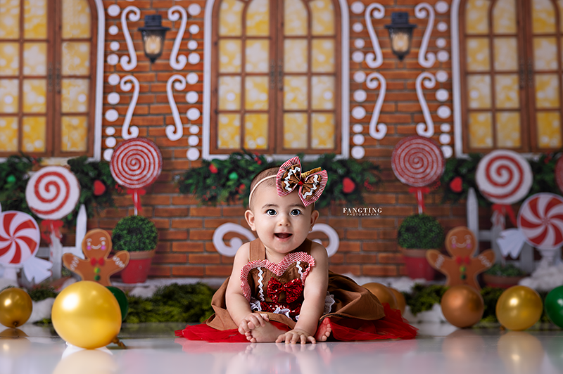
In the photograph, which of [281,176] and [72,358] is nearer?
[72,358]

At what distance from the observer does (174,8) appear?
3.56m

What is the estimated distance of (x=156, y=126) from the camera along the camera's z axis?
3521mm

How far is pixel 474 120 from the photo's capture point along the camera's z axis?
354 cm

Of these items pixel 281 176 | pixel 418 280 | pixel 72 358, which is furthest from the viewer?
pixel 418 280

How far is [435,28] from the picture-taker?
3.55m

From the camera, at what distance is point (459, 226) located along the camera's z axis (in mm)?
3445

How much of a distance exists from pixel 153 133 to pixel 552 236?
9.70 feet

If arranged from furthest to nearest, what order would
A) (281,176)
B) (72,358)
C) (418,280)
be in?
(418,280) → (281,176) → (72,358)

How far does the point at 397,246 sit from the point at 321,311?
5.75 feet

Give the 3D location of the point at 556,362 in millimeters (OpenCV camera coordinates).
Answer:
(860, 549, 1502)

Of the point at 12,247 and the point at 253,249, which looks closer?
the point at 253,249

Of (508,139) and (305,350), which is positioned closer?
(305,350)

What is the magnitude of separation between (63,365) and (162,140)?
7.33 ft

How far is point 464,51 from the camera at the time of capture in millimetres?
3545

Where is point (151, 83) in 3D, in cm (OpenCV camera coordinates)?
(-96, -77, 354)

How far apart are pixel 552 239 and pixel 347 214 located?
1.45 m

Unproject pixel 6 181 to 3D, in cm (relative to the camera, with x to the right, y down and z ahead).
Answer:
(-196, -4, 342)

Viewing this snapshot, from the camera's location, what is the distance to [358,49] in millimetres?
3543

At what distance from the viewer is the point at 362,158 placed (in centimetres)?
350

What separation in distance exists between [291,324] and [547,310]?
4.86 ft

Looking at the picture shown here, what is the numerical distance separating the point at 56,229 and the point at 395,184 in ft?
7.98

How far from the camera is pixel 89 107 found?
350 cm
